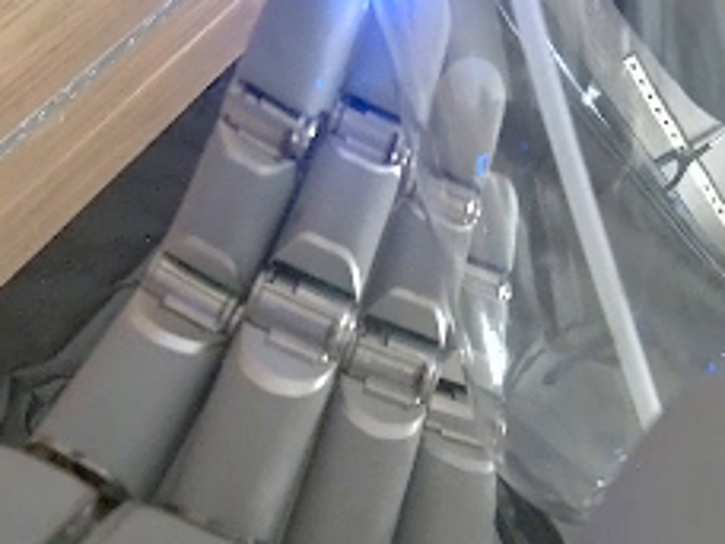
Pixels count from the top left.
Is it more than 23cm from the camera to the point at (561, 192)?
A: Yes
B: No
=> B
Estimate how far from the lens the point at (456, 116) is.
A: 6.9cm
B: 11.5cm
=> B
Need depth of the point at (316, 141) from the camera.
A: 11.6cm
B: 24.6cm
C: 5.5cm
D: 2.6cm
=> A
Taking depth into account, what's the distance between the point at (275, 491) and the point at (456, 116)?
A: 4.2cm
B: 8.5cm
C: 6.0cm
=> C
